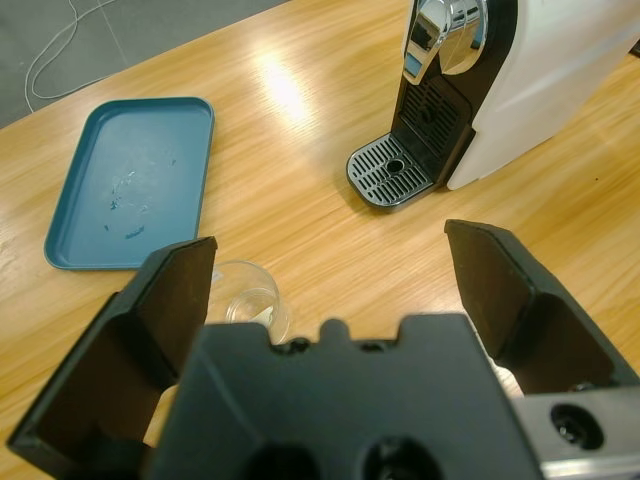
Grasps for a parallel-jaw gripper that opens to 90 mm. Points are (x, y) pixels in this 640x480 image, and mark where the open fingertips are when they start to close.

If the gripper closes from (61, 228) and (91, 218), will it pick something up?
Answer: No

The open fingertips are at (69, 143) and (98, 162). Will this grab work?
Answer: Yes

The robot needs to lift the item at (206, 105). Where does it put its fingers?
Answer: [[192, 177], [216, 177]]

